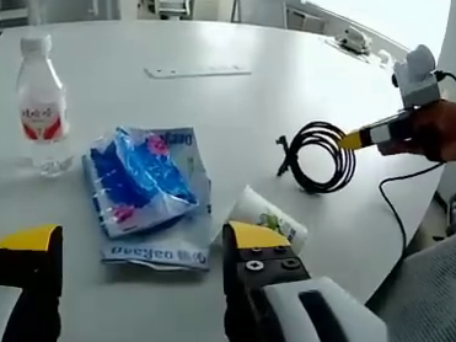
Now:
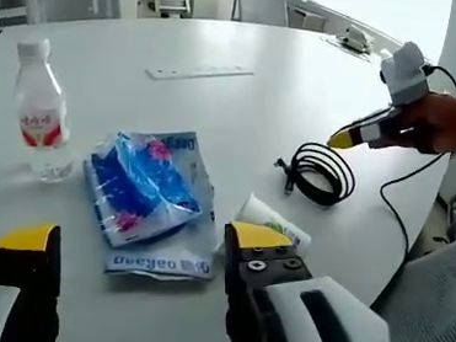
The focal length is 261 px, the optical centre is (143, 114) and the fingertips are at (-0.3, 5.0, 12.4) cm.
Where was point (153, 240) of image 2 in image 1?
[150, 231]
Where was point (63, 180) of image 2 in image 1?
[63, 173]
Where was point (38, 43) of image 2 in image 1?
[40, 39]
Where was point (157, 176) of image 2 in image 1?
[155, 170]
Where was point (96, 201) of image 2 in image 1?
[95, 193]
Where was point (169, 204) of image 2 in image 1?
[166, 195]
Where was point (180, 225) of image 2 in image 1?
[177, 217]
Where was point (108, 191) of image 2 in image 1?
[107, 184]
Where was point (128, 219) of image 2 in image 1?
[126, 211]
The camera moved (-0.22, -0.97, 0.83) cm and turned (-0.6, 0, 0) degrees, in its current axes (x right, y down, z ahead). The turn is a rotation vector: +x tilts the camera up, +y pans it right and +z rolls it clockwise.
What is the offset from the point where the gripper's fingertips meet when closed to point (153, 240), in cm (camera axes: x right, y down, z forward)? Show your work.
Same point in image 1: (150, 231)
Lens distortion: too large to triangulate
Depth ≈ 24.2 cm
Right of the camera ≈ 1.0 cm
Down from the camera ≈ 12.8 cm
From the fingertips = (right, down, depth) − fingertips = (1.0, 12.8, 24.2) − (-0.3, 5.0, 12.4) = (1.3, 7.8, 11.8) cm
Would closing now pinch that exact spot? no
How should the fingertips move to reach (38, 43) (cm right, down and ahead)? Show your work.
Same point in image 1: (40, 39)
Lens distortion: too large to triangulate
Depth ≈ 22.2 cm
Right of the camera ≈ -9.7 cm
Down from the camera ≈ -6.5 cm
From the fingertips = (right, down, depth) − fingertips = (-9.7, -6.5, 22.2) − (-0.3, 5.0, 12.4) = (-9.4, -11.5, 9.8) cm
Would closing now pinch that exact spot? no
